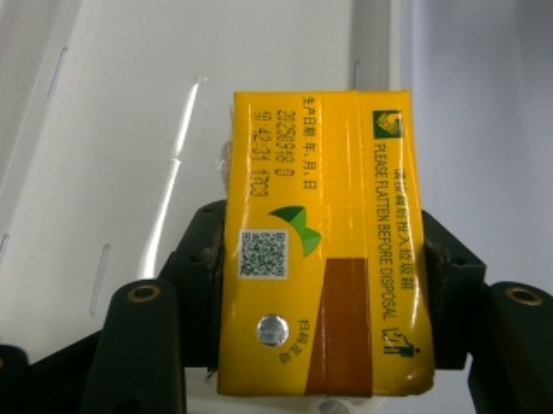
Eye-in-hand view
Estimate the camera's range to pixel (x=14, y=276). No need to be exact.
19 cm
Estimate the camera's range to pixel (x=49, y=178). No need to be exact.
20 cm
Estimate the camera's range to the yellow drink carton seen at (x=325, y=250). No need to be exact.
8 cm
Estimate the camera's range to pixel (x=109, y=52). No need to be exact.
22 cm
